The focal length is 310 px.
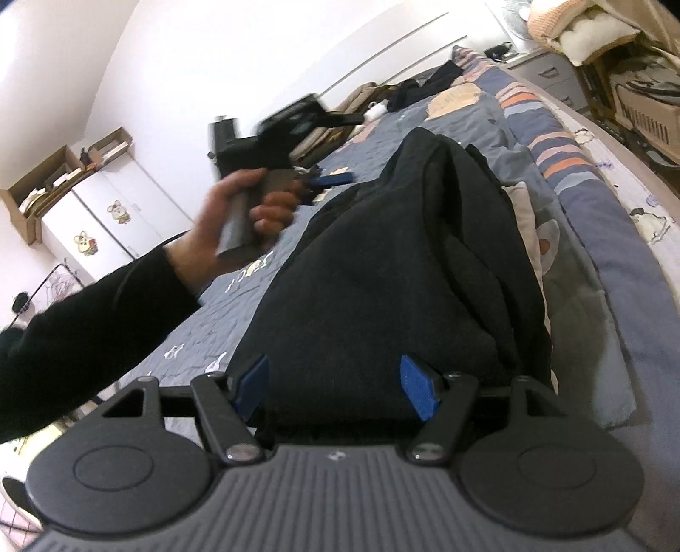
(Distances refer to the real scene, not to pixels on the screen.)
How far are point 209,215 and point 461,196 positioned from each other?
0.239m

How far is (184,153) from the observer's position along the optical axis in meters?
2.528

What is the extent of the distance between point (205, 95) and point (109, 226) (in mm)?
1368

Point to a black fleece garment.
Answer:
(404, 263)

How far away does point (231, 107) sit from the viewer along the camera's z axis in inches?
81.53

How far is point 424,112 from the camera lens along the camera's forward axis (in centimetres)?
89.4

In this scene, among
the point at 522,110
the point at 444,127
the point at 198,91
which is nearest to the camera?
the point at 522,110

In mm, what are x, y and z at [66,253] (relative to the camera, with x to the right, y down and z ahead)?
(-2373, -268, 2007)

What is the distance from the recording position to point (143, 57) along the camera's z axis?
1.864 meters

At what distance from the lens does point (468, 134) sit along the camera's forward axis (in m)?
0.515

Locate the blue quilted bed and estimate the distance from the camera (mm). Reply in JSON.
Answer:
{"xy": [595, 237], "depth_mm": 187}

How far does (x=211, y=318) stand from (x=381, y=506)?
86.6 centimetres

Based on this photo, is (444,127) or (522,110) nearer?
(522,110)

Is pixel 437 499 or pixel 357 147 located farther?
pixel 357 147

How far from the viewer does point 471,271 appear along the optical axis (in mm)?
162

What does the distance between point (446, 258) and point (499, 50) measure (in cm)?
162.6

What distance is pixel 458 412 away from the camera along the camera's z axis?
72 millimetres

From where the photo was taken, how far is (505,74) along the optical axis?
0.654 metres

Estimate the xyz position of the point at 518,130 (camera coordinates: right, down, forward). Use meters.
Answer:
(0.296, -0.248, 0.404)
